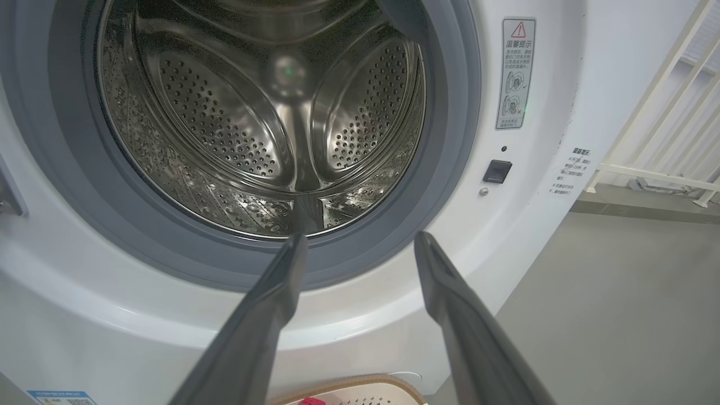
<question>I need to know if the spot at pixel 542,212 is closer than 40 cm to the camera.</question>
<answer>Yep.</answer>
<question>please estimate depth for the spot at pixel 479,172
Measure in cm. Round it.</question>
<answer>I'd estimate 25 cm.</answer>
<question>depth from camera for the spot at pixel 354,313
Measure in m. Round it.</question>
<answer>Depth: 0.34 m.</answer>
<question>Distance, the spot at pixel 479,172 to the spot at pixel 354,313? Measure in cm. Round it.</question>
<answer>Straight line: 22 cm.</answer>
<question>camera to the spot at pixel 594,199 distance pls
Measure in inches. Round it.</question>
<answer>The camera is 54 in from the spot at pixel 594,199.</answer>
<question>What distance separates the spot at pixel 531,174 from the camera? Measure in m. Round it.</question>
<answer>The depth is 0.25 m.</answer>
